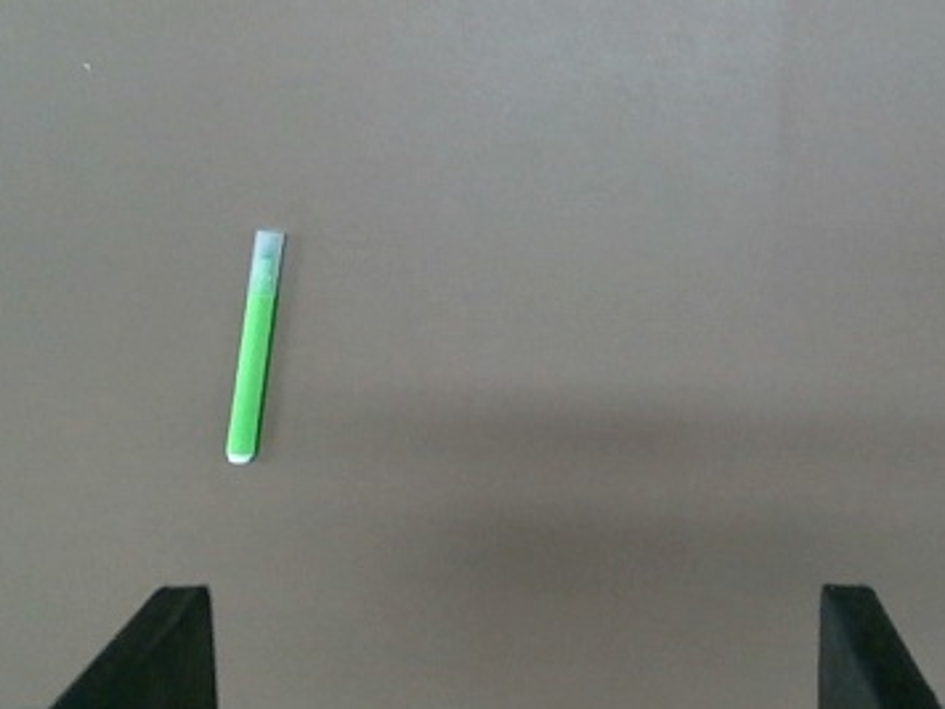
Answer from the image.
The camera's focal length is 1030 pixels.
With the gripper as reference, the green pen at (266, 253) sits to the left.
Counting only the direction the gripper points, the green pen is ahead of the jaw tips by 16 inches.
